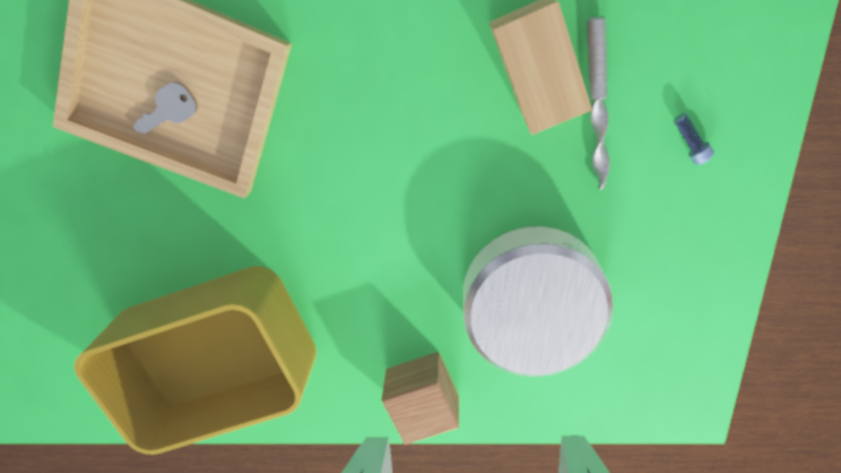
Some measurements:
[request] What's the offset between my fingertips and the tray located at (153, 52), per axis of my own frame?
[reply] The tray located at (153, 52) is 16.1 cm to the left, 4.0 cm up and 24.9 cm forward.
[request] lateral/vertical alignment correction for the block located at (541, 65)
[reply] Translate 3.0 cm to the right and 3.9 cm up.
[request] whats the distance gripper tips -> the bolt
[reply] My estimate: 27.6 cm.
[request] Is the arm lined up on the can, give or take 4 cm?
[reply] No
[request] How should I move, left or right, to get my gripper in line with the bin located at (200, 361)?
[reply] Left.
[request] I need to know whether the drill bit is less than 30 cm from the hand's fingertips.
[reply] Yes
